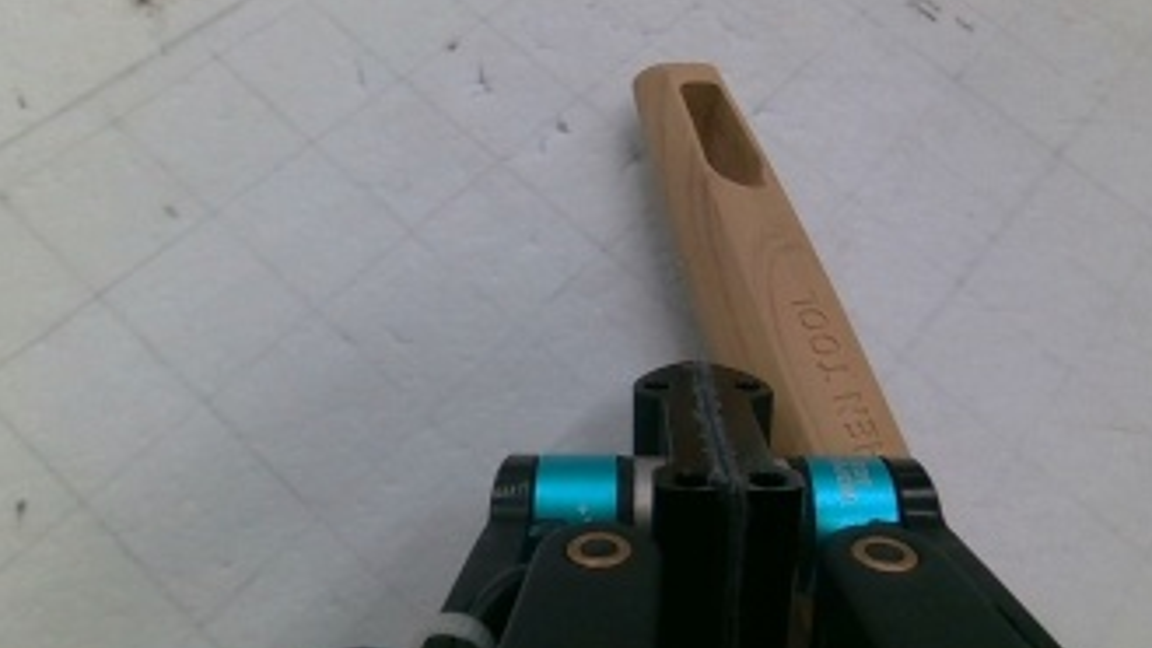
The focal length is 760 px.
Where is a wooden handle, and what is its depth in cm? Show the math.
Location: (779, 334)
Edges: (696, 302), (811, 244)
Size in pixels = √((811 − 696)² + (302 − 244)²) = 129 px
True size ≈ 1.7 cm
Distance from the camera = focal length × true size / size in pixels = 760 × 1.7 / 129 = 10.0 cm
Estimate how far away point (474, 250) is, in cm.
12.2
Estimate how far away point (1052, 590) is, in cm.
11.4
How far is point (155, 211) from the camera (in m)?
0.116
